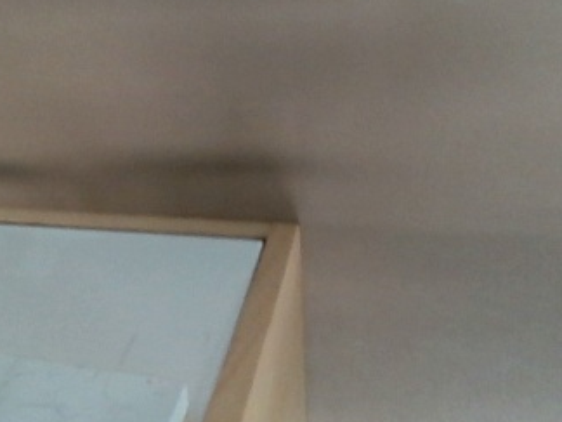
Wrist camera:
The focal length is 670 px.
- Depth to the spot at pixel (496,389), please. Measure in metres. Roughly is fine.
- 0.31 m
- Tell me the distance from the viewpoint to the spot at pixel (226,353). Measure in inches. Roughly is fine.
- 9 in
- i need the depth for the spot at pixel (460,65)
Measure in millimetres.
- 235 mm
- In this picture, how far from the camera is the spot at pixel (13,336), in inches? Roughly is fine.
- 9 in
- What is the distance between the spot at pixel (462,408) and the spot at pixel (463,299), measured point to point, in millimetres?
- 62 mm
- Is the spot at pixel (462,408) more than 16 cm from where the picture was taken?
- yep
